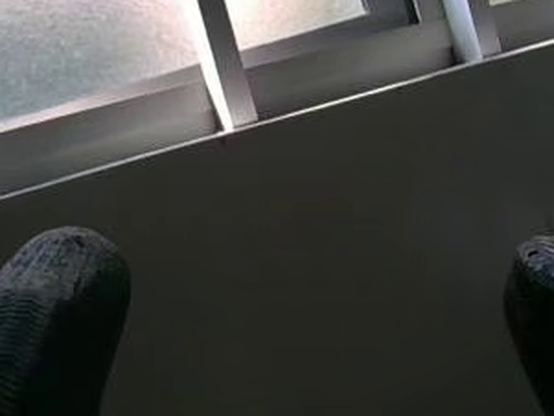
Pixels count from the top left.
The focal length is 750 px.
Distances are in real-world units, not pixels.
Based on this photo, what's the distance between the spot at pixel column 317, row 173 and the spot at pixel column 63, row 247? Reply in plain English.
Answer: The Euclidean distance from the spot at pixel column 317, row 173 to the spot at pixel column 63, row 247 measures 32.5 centimetres.
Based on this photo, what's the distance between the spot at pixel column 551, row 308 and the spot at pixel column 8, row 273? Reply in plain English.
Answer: The Euclidean distance from the spot at pixel column 551, row 308 to the spot at pixel column 8, row 273 measures 6.3 centimetres.
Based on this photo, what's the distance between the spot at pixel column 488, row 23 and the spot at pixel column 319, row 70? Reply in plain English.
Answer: The Euclidean distance from the spot at pixel column 488, row 23 to the spot at pixel column 319, row 70 measures 12.8 centimetres.
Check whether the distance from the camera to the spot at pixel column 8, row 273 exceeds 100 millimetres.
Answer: Nope.
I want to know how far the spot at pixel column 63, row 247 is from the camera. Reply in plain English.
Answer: From where the picture was taken, the spot at pixel column 63, row 247 is about 9.0 centimetres away.
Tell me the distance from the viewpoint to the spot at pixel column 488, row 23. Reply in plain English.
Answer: Relative to the camera, the spot at pixel column 488, row 23 sits at a depth of 52.8 centimetres.
